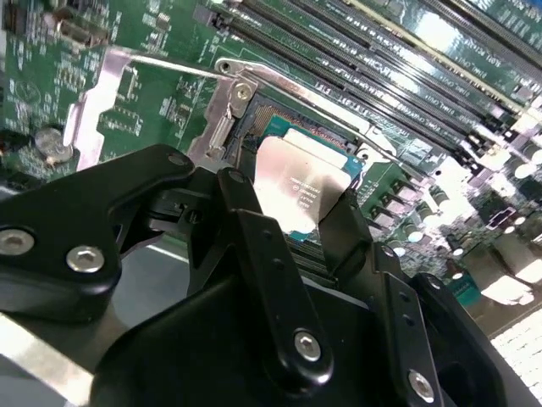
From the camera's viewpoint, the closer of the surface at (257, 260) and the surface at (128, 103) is the surface at (257, 260).
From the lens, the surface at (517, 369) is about 18.6 centimeters away.
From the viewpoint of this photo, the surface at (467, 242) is 20.6 centimeters away.
